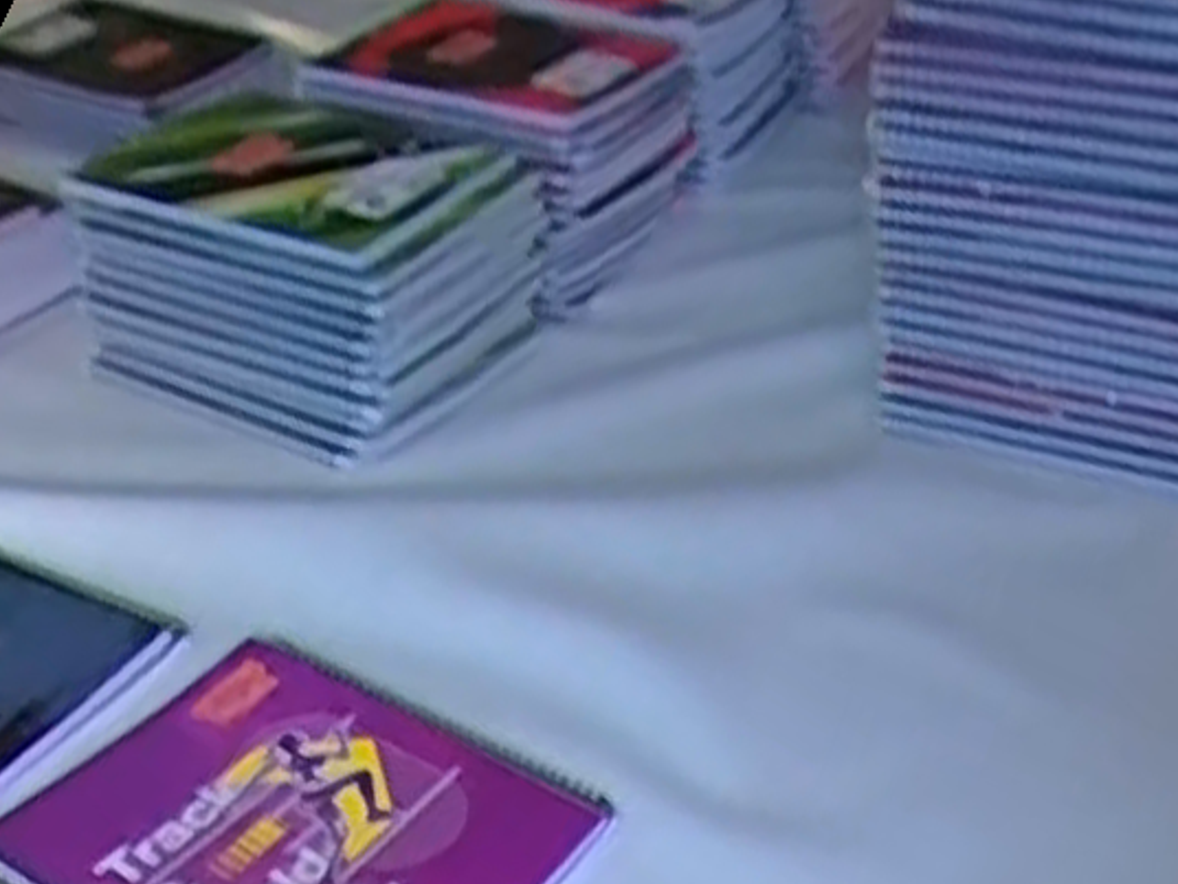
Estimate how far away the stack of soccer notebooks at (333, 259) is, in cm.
89.3
